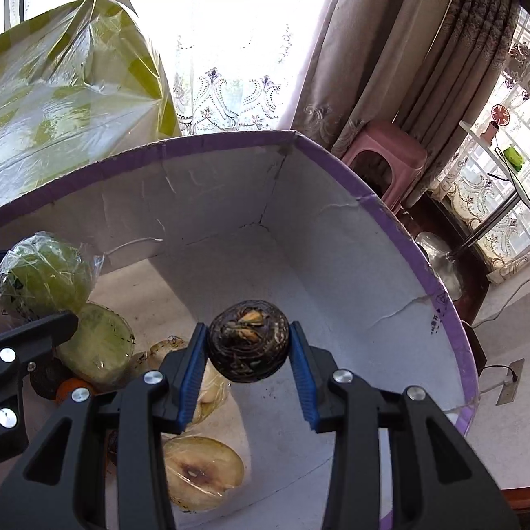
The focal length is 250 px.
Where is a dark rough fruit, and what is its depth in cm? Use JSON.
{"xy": [248, 341], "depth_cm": 10.2}
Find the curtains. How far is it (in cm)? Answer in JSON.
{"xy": [372, 69], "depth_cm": 56.2}
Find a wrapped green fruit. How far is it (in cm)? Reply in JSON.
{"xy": [47, 279], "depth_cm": 9.0}
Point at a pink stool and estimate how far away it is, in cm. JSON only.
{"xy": [403, 157], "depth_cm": 74.1}
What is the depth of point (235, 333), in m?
0.104
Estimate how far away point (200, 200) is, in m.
0.193
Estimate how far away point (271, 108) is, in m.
0.876
